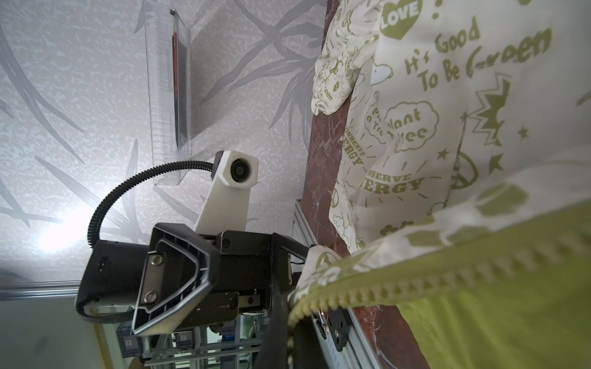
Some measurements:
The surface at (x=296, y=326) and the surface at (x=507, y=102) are 0.163 metres apart.
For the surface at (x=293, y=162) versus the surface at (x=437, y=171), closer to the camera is the surface at (x=437, y=171).
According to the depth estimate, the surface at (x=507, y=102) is 0.121 metres from the camera.
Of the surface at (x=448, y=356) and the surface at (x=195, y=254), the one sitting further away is the surface at (x=448, y=356).
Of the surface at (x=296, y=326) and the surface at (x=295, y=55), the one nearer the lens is the surface at (x=296, y=326).
